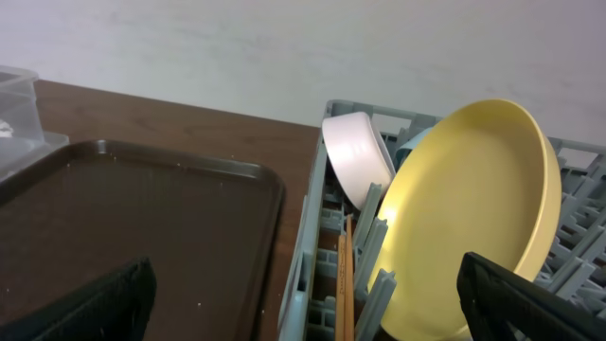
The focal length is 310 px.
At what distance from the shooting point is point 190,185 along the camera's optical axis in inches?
15.57

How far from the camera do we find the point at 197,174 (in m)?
0.415

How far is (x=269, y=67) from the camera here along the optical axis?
1.837ft

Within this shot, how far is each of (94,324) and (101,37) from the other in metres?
0.656

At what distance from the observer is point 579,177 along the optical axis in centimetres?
45.6

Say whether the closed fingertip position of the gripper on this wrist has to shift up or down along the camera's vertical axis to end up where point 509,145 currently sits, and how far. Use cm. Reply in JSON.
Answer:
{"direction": "up", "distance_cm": 5.0}

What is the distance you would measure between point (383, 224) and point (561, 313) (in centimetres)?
18.0

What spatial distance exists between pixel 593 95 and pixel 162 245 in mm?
714

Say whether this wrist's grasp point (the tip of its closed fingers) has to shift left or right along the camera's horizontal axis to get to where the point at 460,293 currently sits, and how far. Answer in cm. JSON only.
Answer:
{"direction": "right", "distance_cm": 5.0}

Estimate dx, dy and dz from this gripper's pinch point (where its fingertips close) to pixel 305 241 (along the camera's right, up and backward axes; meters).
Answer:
(0.004, -0.012, -0.105)

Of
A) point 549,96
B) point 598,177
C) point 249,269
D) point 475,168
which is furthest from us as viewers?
point 549,96

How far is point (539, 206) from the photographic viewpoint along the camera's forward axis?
0.153 meters

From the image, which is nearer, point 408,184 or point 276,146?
point 408,184

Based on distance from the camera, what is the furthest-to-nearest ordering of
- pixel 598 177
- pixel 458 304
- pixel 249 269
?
pixel 598 177 → pixel 249 269 → pixel 458 304

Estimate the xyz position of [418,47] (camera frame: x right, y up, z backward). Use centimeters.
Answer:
(20.1, 20.6, -52.0)

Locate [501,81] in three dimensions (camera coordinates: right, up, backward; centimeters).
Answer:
(35.2, 15.2, -53.3)

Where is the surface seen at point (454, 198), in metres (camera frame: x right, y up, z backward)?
(0.125, -0.024, -0.246)

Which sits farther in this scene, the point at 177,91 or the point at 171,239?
the point at 177,91

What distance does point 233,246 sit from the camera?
1.042 ft

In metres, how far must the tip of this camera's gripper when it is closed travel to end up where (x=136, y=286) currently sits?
0.047

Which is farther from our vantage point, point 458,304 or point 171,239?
point 171,239

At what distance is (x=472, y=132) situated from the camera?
0.241 meters

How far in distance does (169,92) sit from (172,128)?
122mm

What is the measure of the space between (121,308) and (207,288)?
20.8 cm

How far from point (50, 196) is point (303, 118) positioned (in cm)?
40.7

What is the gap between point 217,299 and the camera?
0.264 m

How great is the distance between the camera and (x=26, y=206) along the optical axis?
0.326 metres
